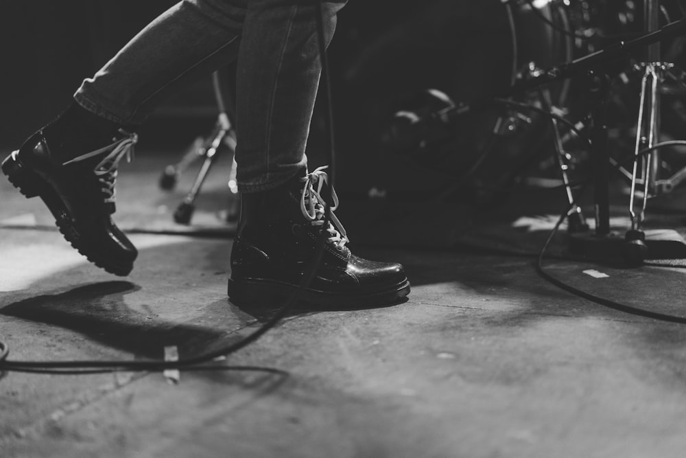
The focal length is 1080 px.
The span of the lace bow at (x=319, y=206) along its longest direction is 0.13 meters.
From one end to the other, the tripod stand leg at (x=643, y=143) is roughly 0.33 meters.
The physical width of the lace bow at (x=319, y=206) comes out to 0.06 meters.
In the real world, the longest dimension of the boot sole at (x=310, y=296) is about 0.29 meters.
